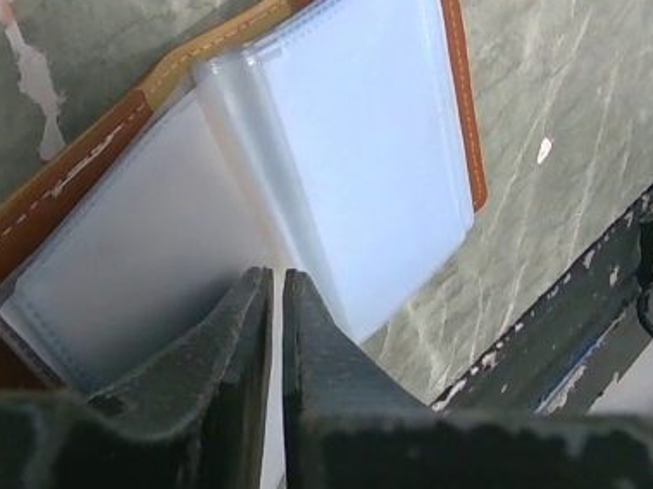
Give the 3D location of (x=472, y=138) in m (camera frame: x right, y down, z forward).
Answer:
(0.047, -0.034, 0.216)

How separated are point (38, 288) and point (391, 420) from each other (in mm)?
103

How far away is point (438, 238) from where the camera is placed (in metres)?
0.204

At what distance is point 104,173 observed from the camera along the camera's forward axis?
0.420 ft

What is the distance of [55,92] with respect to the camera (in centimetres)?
12.0

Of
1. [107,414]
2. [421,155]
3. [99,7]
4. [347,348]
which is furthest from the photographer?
[421,155]

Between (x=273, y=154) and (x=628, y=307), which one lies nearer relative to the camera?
(x=273, y=154)

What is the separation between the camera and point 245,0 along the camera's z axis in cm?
14.3

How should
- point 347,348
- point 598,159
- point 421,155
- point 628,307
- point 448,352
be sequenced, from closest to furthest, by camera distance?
point 347,348 < point 421,155 < point 448,352 < point 598,159 < point 628,307

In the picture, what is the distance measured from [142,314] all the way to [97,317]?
0.034 ft

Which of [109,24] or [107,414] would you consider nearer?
[107,414]

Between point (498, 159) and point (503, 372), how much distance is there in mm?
106

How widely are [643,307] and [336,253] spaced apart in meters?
0.271

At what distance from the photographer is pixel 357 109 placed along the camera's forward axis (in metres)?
0.161

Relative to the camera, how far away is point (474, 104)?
0.216 m

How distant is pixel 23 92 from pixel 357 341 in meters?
0.112

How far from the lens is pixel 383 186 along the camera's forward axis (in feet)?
0.581

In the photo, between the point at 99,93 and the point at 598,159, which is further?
the point at 598,159

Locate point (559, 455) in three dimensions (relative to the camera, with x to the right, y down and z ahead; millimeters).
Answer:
(11, 10, 34)

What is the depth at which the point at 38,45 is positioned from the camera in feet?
0.379

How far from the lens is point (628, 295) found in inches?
15.04

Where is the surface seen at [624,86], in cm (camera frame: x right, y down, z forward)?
(13.0, -6.9, 29.4)

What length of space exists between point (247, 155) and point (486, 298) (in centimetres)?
14.9
